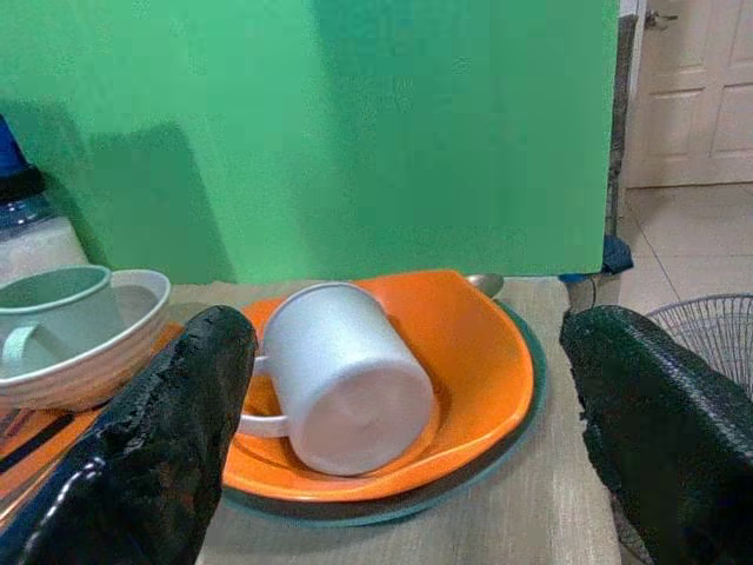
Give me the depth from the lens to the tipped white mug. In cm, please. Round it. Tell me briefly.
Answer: Roughly 23 cm from the viewpoint.
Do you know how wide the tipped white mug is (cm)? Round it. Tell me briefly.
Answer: 11 cm or so.
